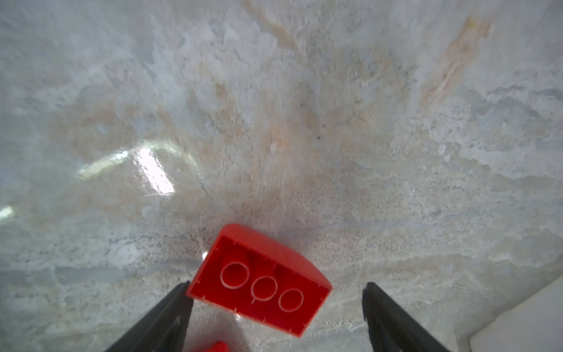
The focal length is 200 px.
Operator: Before grasping, in my camera's picture, do I need to go up or down to point straight at the red lego at [268, 277]?
[A] up
[B] down
Robot: A
